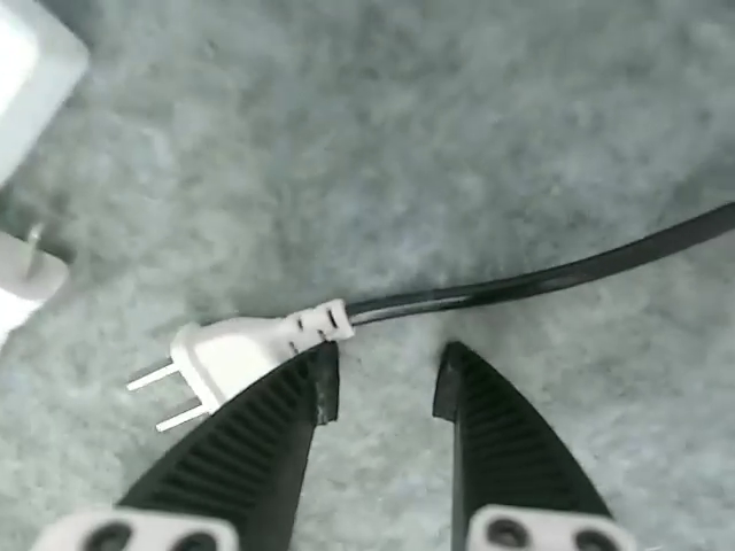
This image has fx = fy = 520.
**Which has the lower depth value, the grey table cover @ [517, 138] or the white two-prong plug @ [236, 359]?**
The grey table cover

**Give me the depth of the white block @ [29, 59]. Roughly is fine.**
11cm

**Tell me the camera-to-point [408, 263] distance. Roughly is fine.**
12cm

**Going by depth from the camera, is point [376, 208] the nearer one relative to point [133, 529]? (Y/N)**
N

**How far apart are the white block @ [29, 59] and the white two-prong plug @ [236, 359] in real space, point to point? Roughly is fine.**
8cm

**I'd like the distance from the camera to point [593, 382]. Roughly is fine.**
13cm

